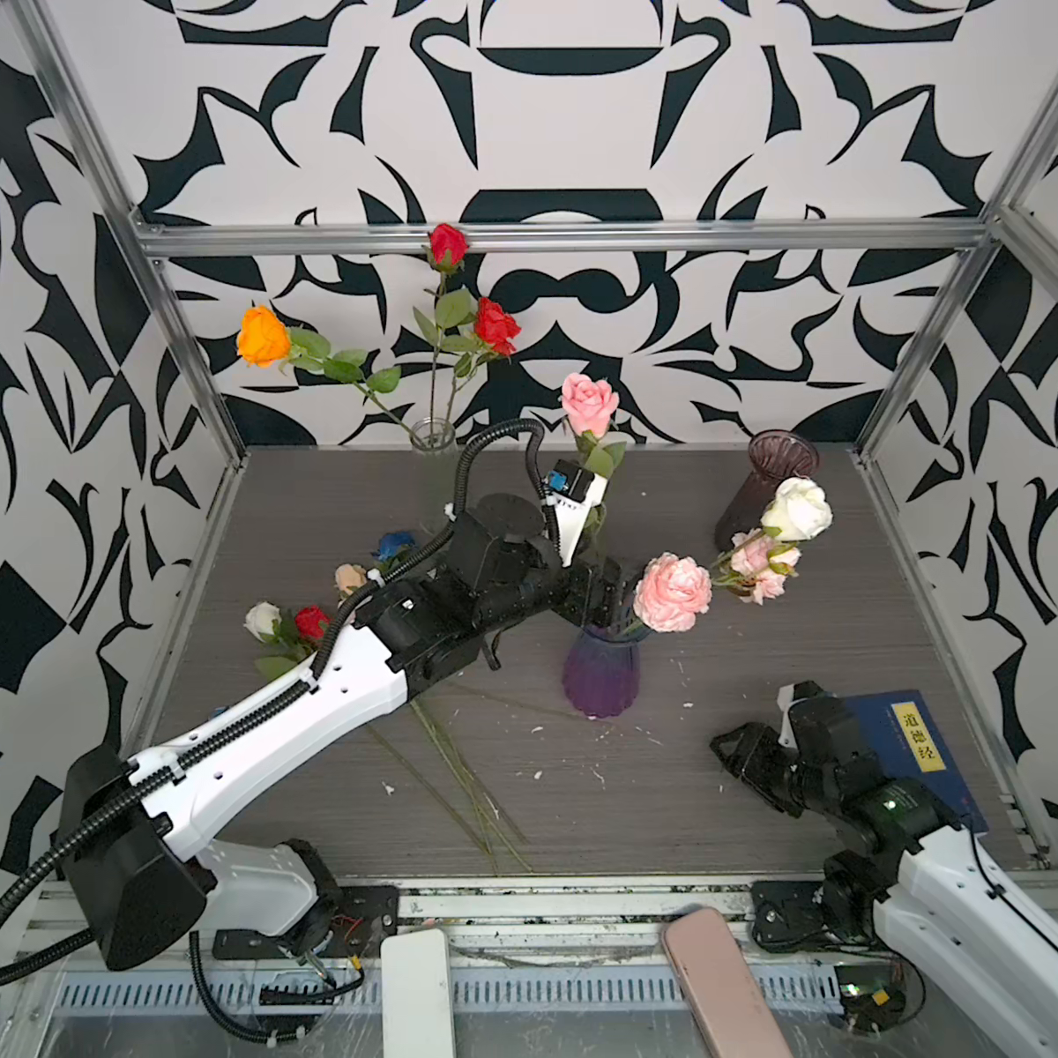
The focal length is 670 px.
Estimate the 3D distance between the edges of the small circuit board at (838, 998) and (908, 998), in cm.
7.1
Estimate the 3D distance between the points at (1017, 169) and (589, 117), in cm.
57.3
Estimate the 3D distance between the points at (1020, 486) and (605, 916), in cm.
77.6
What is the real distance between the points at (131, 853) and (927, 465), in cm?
120.1
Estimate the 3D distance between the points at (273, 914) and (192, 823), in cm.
25.9
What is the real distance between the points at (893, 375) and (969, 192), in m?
0.311
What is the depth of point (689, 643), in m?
0.996
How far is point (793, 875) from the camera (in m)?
0.790
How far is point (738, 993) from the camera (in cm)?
68.8
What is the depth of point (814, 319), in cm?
110.0
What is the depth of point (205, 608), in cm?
103.8
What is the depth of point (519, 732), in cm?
90.3
